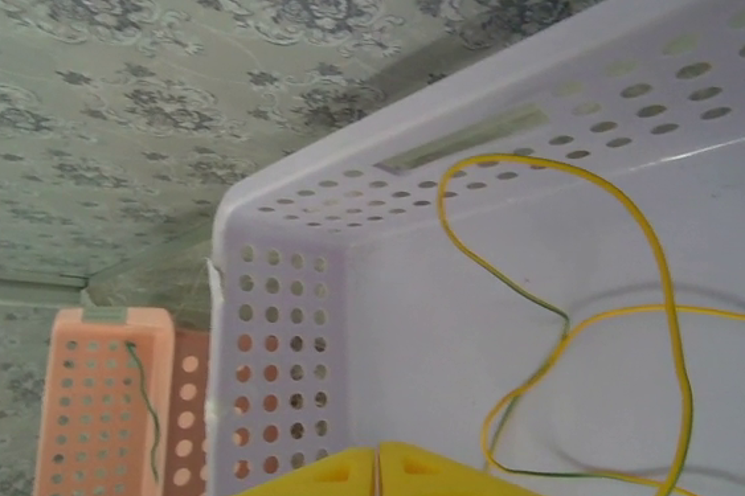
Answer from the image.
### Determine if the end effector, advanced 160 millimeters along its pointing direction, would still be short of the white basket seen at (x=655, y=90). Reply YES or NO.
NO

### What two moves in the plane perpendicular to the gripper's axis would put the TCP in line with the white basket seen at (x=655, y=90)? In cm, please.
Move the gripper 8.4 centimeters right and 5.6 centimeters up.

